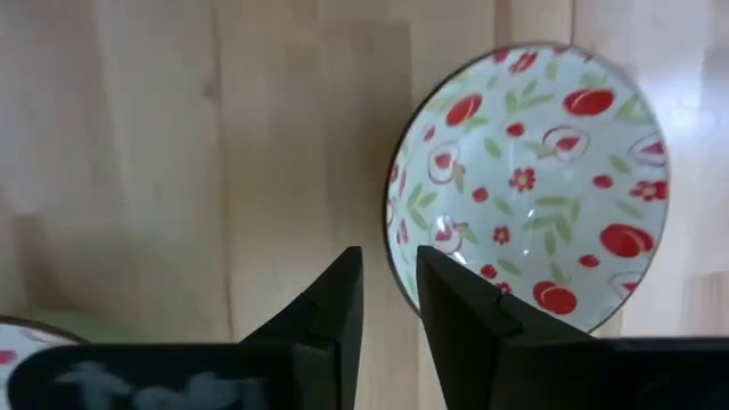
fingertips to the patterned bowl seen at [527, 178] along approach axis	7.6 cm.
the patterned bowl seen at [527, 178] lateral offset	Right by 6.9 cm.
